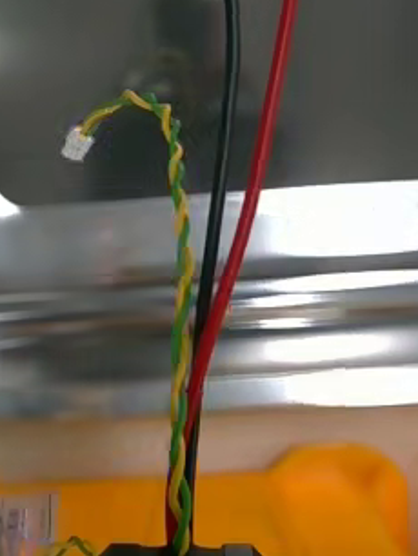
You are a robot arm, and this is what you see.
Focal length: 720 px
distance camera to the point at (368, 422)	247 mm
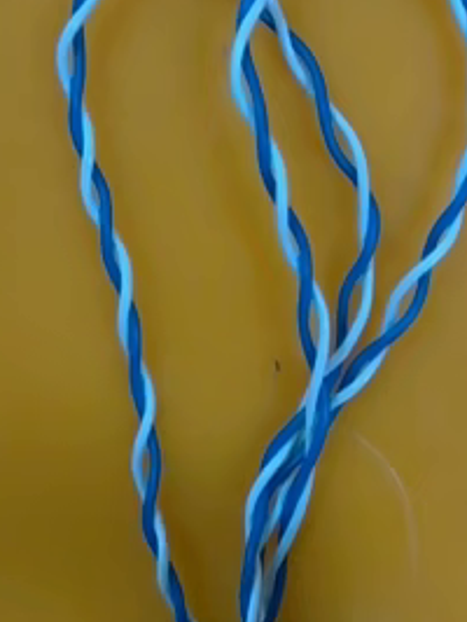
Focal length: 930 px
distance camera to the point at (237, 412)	99 mm
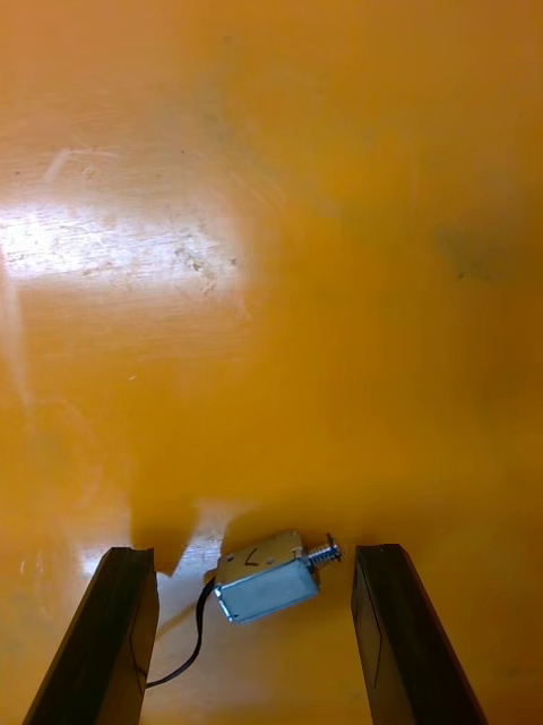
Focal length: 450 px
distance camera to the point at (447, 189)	86 mm
